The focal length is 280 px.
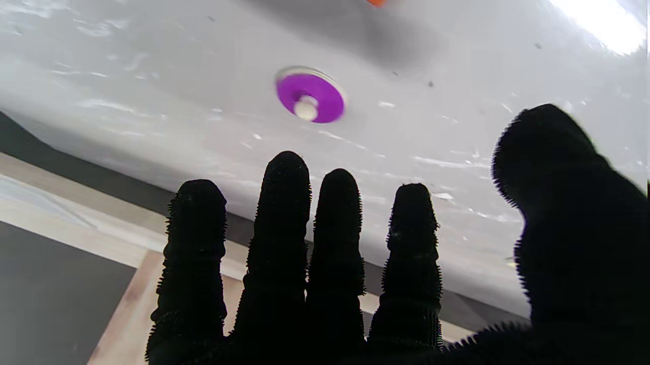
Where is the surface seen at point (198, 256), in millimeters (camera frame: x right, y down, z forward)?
(-44, 26, 101)

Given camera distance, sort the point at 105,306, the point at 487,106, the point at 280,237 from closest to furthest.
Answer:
the point at 280,237 → the point at 487,106 → the point at 105,306

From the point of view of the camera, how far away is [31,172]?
453 mm

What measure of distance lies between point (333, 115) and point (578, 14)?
0.11m

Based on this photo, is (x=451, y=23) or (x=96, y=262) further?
(x=96, y=262)

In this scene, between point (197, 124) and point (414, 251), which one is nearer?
point (414, 251)

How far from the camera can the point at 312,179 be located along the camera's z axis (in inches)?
11.09

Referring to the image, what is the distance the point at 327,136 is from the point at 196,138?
0.475 feet

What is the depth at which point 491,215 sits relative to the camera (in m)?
0.25

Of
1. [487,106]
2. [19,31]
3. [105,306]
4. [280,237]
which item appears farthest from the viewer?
[105,306]

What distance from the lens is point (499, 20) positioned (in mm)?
102

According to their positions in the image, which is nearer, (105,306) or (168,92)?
(168,92)

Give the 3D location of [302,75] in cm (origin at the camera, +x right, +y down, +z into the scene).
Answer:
(-1.0, -6.0, 15.2)

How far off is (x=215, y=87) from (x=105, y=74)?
0.321 feet

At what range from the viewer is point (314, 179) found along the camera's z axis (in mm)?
281

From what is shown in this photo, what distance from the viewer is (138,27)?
0.16 metres

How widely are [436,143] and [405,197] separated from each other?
89 mm

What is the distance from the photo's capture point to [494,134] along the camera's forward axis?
0.15 metres

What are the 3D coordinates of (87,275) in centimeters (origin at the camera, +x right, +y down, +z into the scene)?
(-38.3, 14.7, 45.1)

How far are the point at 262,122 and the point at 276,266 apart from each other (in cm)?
14.4

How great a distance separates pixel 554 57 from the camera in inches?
4.24

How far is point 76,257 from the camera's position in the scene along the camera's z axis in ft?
1.48

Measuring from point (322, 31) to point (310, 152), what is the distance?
116mm
